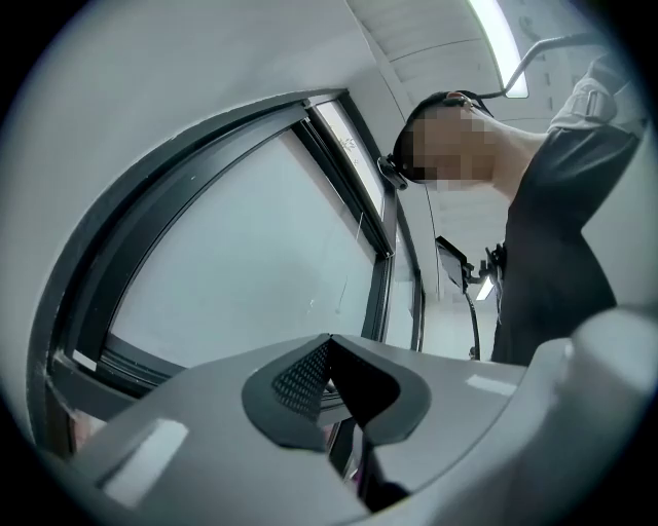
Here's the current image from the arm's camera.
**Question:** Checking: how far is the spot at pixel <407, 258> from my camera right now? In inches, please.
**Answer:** Depth: 85.4 in.

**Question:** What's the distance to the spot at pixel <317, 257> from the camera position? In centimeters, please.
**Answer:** That's 51.7 cm.

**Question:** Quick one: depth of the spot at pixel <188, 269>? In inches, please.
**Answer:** Approximately 8.8 in.

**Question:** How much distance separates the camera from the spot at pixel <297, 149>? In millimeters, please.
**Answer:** It's about 473 mm away.

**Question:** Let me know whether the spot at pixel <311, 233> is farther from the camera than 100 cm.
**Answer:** no

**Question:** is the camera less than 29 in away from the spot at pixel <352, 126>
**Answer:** no

